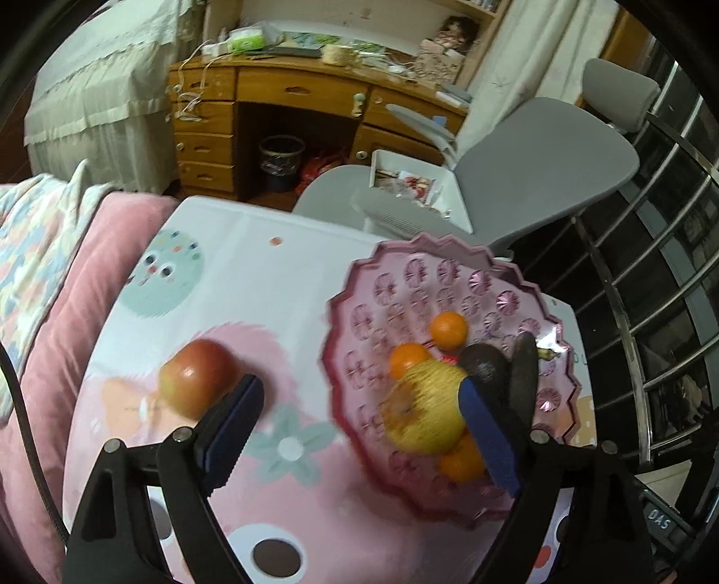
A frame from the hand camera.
### i need the depth for point (265, 188)
131.2cm.

### Depth-wise, point (132, 238) or point (381, 94): which comes first?
Point (132, 238).

### How far off is point (230, 285) from whoever took this picture?
26.9cm.

### What's the length of the vector from point (132, 238) to point (265, 188)?
102.0cm.

